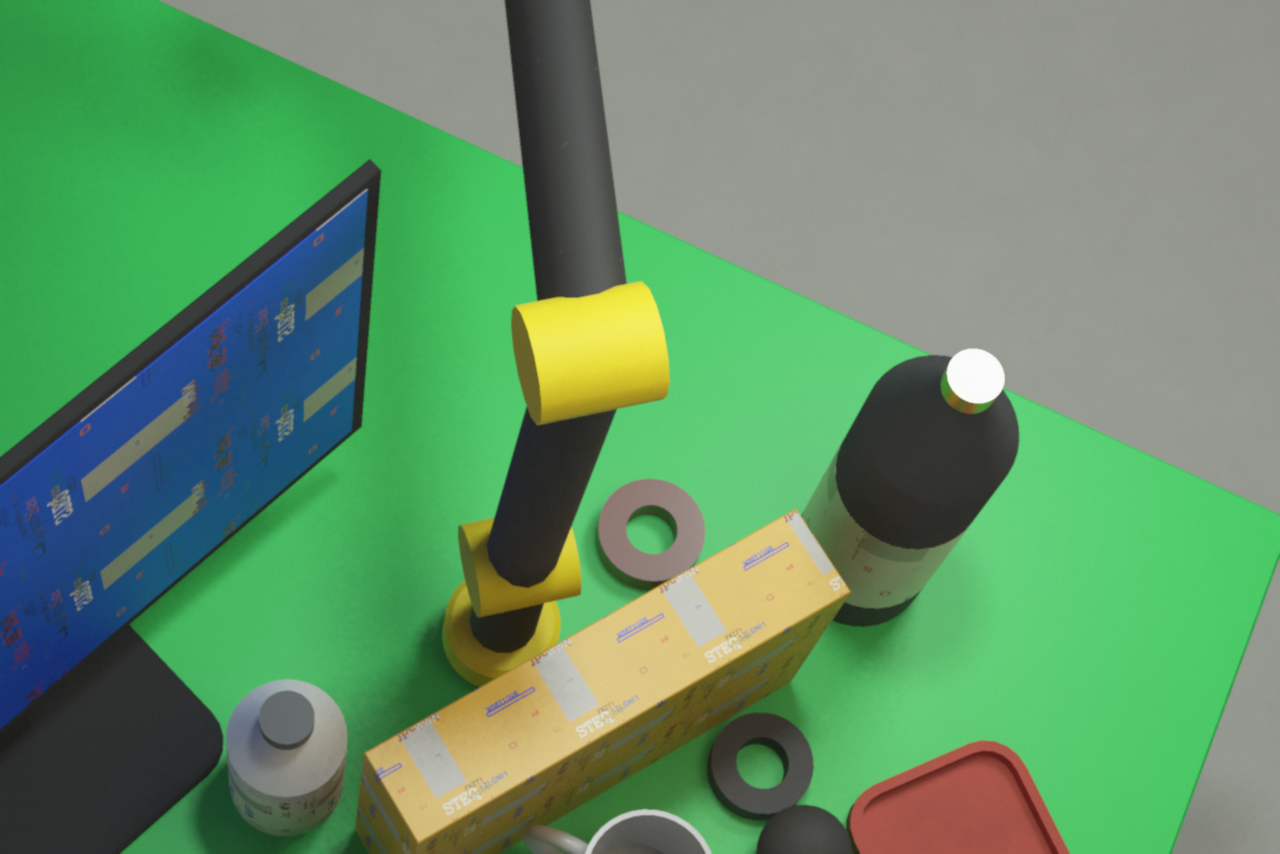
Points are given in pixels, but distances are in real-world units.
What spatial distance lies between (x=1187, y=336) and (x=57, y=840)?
1352 mm

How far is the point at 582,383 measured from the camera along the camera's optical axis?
3.752 ft

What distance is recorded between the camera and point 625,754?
1.516 m

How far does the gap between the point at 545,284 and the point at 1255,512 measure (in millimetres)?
711

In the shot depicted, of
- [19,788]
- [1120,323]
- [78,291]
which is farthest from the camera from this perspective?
[1120,323]

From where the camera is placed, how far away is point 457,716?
55.52 inches

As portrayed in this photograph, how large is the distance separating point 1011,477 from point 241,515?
50.2 centimetres

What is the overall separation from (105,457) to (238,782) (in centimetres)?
29.1

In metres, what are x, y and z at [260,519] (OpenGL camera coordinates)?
(-0.233, -0.057, -1.633)

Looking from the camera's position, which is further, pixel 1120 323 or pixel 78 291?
pixel 1120 323

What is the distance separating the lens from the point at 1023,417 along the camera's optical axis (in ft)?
5.647

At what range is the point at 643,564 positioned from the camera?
64.29 inches

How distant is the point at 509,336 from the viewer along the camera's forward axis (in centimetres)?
169.6

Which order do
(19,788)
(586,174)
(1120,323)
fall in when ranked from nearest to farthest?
(586,174) → (19,788) → (1120,323)

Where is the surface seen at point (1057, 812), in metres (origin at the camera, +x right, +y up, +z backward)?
(0.256, -0.236, -1.630)

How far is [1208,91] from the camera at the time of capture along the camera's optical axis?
263.1 centimetres

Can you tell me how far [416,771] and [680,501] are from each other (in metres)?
0.321

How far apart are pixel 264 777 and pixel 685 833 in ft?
0.799

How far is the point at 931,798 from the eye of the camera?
63.77 inches

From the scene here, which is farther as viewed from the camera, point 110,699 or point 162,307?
point 162,307

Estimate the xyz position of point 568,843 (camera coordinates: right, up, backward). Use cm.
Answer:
(-4.1, -23.7, -151.1)

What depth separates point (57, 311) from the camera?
166.4 centimetres
